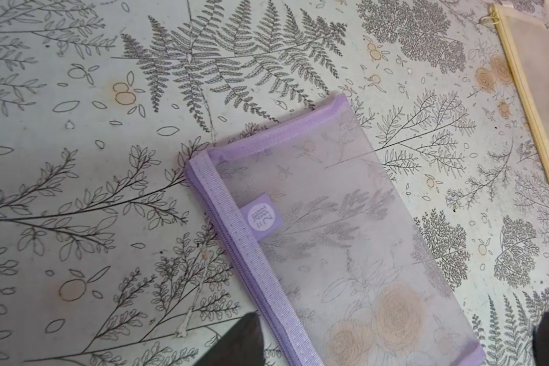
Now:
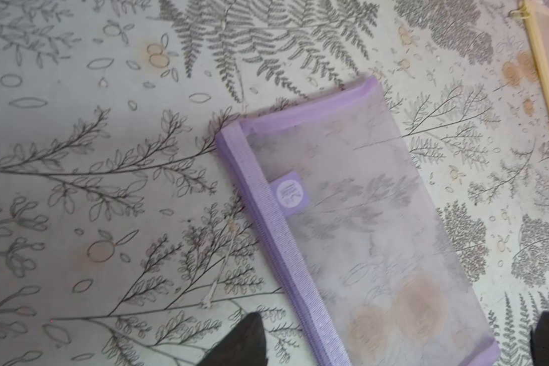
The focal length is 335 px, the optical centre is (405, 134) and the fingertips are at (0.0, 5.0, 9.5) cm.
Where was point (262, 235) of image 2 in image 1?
[235, 261]
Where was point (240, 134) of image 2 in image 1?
[208, 163]
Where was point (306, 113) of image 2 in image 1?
[276, 136]
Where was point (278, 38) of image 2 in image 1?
[245, 66]
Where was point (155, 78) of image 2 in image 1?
[122, 115]
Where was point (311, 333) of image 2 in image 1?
[289, 352]
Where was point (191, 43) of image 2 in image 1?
[158, 78]
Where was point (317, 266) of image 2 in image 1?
[293, 286]
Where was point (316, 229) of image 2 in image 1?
[291, 249]
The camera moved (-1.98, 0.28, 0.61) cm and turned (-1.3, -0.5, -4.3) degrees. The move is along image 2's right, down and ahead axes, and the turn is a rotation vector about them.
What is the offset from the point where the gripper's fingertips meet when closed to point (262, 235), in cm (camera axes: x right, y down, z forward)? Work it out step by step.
Match in image 1: (235, 261)
Lens distortion: small
Without the rotation = (235, 261) rotated by (1.3, 0.5, 4.3) degrees = (231, 239)
Disparity in x = 231 - 262 = -31 px
Pixels from centre = 231 - 405 = -174 px
Depth = (focal length · move right - pixels from centre · move ahead) / disparity = (335 · (-1.98) - (-174) · 0.61) / (-31) = (-663.3 - (-106.14)) / (-31) = -557.16 / (-31) = 18.0 cm
Right of the camera ≈ -7.7 cm
Down from the camera ≈ 5.1 cm
From the fingertips = (right, down, depth) - fingertips = (-7.7, 5.1, 18.0) - (0.0, 5.0, 9.5) = (-7.7, 0.1, 8.5) cm
Would closing now pinch that exact spot? no
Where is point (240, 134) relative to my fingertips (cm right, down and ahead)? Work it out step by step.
Match in image 1: (208, 163)
Lens distortion: small
Without the rotation = (208, 163) rotated by (1.3, 0.5, 4.3) degrees = (211, 141)
Disparity in x = 211 - 240 = -29 px
Pixels from centre = 211 - 405 = -194 px
Depth = (focal length · move right - pixels from centre · move ahead) / disparity = (335 · (-1.98) - (-194) · 0.61) / (-29) = (-663.3 - (-118.34)) / (-29) = -544.96 / (-29) = 18.8 cm
Right of the camera = (x - centre x) · depth / focal length = (240 - 405) · 18.8 / 335 = -9.3 cm
Down from the camera = (y - centre y) · depth / focal length = (134 - 134) · 18.8 / 335 = 0.0 cm
From the fingertips = (right, down, depth) - fingertips = (-9.3, 0.0, 18.8) - (0.0, 5.0, 9.5) = (-9.3, -5.0, 9.3) cm
Would closing now pinch that exact spot? no
